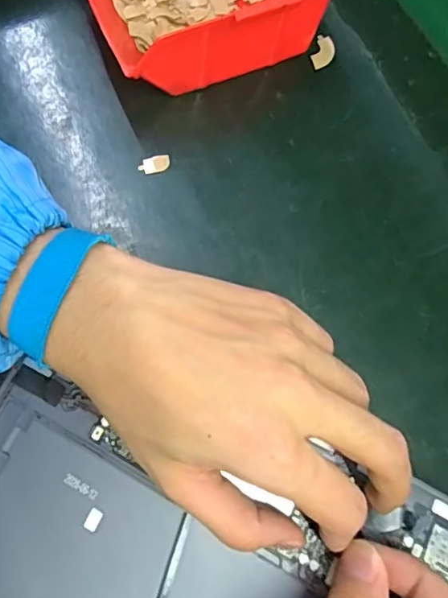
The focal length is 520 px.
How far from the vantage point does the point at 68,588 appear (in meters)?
0.234

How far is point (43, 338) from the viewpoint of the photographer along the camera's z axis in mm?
202

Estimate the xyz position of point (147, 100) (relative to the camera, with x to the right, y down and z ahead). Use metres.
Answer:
(-0.049, -0.126, 0.309)

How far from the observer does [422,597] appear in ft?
0.739

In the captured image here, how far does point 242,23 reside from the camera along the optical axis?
0.852 ft

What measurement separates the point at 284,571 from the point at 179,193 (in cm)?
19.3

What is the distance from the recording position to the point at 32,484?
240mm

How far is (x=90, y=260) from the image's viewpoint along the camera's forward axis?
0.206 m

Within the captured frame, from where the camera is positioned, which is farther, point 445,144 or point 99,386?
point 445,144

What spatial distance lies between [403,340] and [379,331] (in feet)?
0.043

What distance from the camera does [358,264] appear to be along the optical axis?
0.305m

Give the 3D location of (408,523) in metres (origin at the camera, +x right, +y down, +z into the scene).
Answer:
(0.079, 0.097, 0.260)

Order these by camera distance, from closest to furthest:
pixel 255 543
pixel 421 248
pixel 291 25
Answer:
pixel 255 543, pixel 291 25, pixel 421 248

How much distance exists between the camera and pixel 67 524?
0.239 m

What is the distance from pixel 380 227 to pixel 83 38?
219 mm

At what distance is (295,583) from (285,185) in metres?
0.199

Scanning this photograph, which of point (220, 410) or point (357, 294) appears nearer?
point (220, 410)

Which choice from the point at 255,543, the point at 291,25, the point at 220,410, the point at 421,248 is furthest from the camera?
the point at 421,248

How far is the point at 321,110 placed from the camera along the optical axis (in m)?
0.322

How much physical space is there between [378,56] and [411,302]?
0.159m

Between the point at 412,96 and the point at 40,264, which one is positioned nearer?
the point at 40,264

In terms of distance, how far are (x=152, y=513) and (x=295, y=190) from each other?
0.188 metres

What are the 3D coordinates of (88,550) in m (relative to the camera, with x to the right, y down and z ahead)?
(-0.062, 0.110, 0.238)
